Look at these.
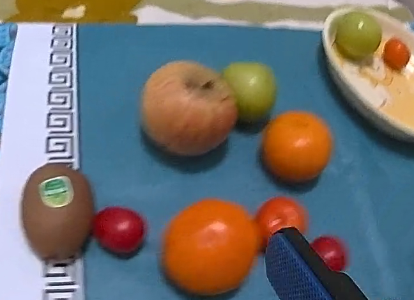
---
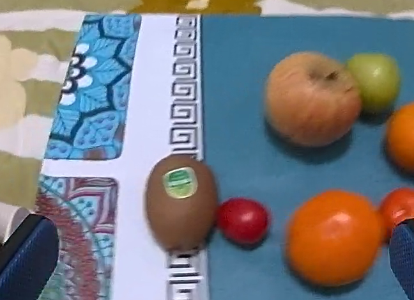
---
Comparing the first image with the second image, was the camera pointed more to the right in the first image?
Yes
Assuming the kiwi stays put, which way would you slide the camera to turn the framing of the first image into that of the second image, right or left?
Left
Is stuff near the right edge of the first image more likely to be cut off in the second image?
Yes
